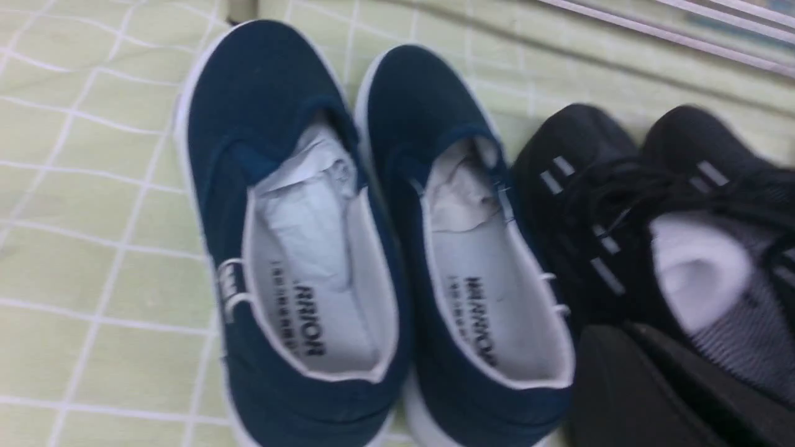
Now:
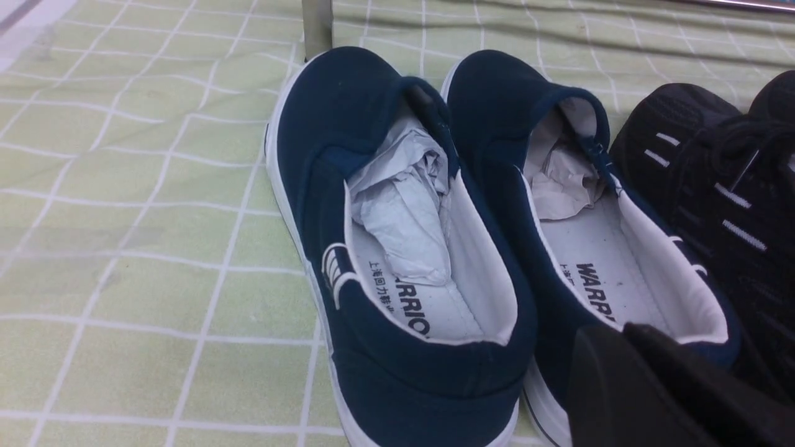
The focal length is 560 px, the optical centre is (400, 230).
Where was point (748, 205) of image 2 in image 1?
[617, 249]
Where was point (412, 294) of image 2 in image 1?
[309, 297]
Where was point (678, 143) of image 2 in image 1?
[571, 172]
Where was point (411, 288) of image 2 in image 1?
[309, 291]
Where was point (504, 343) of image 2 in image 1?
[378, 379]
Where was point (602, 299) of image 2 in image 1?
[483, 313]
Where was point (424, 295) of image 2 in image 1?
[320, 299]
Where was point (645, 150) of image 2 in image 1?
[542, 172]
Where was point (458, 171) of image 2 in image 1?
[364, 188]
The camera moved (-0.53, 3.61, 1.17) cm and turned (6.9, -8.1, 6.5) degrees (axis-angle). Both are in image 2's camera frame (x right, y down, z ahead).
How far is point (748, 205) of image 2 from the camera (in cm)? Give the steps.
Match in image 1: (617, 249)
Lens distortion: small
Without the rotation = (617, 249) rotated by (-6.9, 8.1, -6.5) degrees = (721, 289)
Shift in y = 289 - 205 = 84 px
Pixels from centre = 289 - 230 = 59 px
Depth = (focal length × move down - pixels from centre × move ahead) / shift = (560 × 3.61 - 59 × 1.17) / 84 = (2021.6 - 69.03) / 84 = 1952.57 / 84 = 23.2 cm
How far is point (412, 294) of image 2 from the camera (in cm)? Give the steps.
Match in image 1: (309, 297)
Lens distortion: small
Without the rotation = (309, 297) rotated by (-6.9, 8.1, -6.5) degrees = (400, 371)
Shift in y = 371 - 294 = 77 px
Pixels from centre = 371 - 230 = 141 px
Depth = (focal length × move down - pixels from centre × move ahead) / shift = (560 × 3.61 - 141 × 1.17) / 77 = (2021.6 - 164.97) / 77 = 1856.63 / 77 = 24.1 cm
